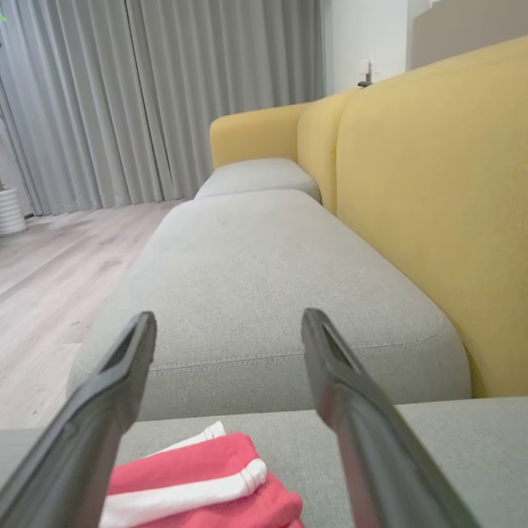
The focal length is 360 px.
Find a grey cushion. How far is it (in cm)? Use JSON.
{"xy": [251, 257], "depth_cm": 69.2}
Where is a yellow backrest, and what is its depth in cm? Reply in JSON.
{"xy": [515, 149], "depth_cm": 38.8}
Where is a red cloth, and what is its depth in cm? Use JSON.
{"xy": [212, 459], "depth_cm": 24.9}
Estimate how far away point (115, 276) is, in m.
1.751
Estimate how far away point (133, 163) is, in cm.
339.6
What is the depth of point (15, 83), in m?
3.167
